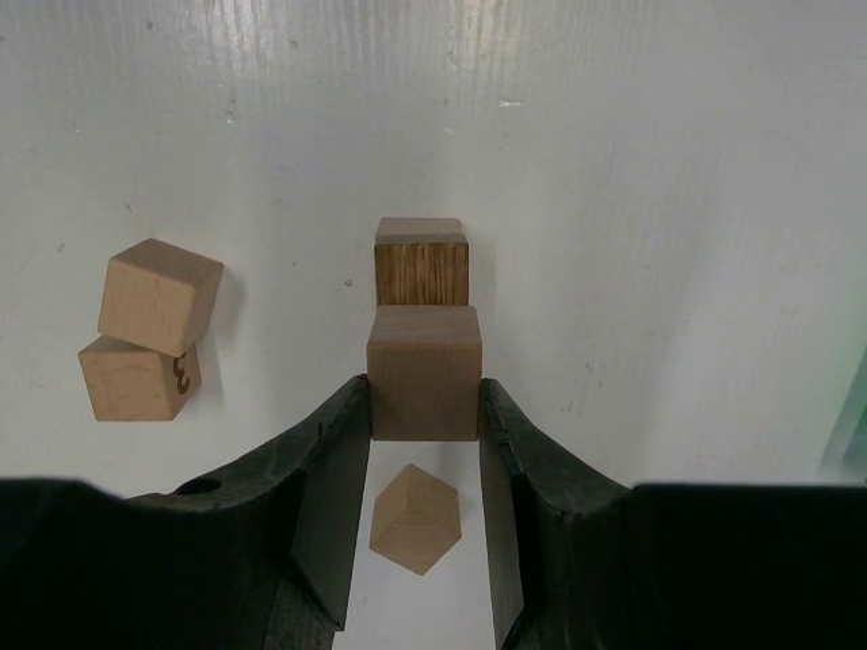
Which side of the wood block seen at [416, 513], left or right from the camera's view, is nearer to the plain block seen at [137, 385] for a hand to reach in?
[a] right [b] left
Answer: b
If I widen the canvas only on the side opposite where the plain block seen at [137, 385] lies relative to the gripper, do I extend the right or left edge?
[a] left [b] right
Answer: b
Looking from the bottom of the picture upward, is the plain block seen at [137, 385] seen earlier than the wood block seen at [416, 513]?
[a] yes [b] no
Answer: b
